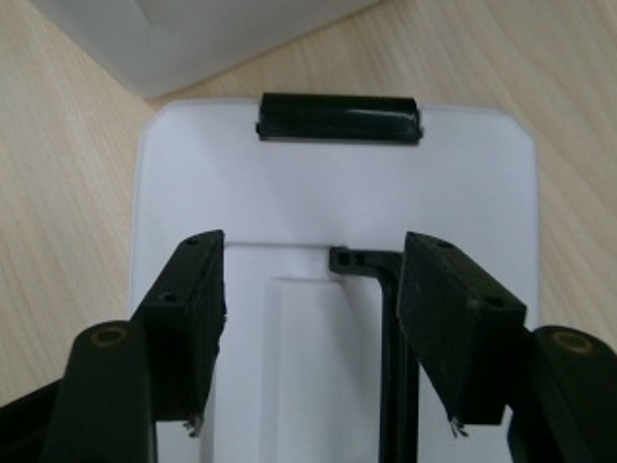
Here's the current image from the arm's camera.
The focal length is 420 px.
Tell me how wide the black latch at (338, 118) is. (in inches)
0.8 in

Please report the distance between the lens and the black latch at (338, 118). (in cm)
17.8 cm

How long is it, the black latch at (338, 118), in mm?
68 mm

